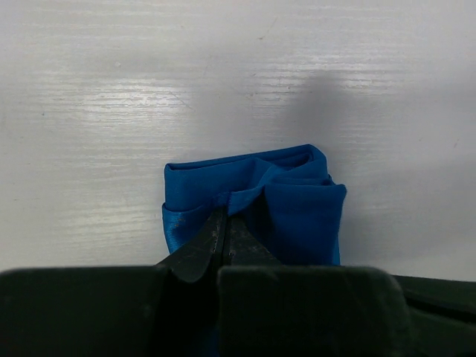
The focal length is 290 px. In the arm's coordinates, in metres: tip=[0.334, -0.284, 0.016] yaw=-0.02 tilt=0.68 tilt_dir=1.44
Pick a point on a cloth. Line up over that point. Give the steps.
Cloth: at (288, 198)
Spot straight below the gripper: (228, 211)
Error right in the image: about 0.027 m
Error up in the image: about 0.012 m
Image right, in the arm's axes = (cos(yaw), sin(yaw)) = (cos(-0.02), sin(-0.02)) = (1.000, -0.020)
Image up, in the arm's axes = (-sin(yaw), cos(yaw)) = (0.020, 1.000)
Move = error right * image right + error up * image up = 0.027 * (1.000, -0.020) + 0.012 * (0.020, 1.000) = (0.027, 0.011) m
Goal = tip + move = (0.334, -0.284) + (0.027, 0.011) = (0.361, -0.273) m
Length of the move = sqrt(0.027^2 + 0.011^2) = 0.029 m
Lined up before moving (within 0.02 m)? 0.029 >= 0.02, so no
